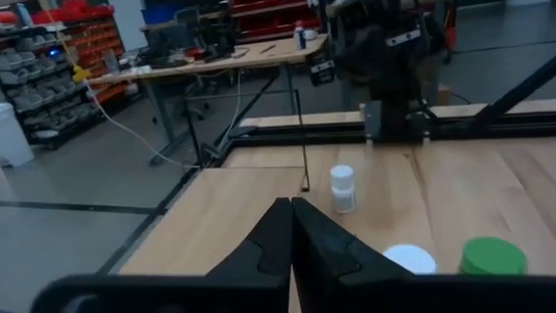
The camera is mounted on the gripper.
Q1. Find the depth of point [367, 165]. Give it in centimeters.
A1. 61.8 cm

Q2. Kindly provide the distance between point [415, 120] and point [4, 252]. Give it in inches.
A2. 97.4 in

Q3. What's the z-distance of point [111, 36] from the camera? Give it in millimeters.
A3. 4100 mm

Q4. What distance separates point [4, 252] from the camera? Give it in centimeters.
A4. 194.1 cm

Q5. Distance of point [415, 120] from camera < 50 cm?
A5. no

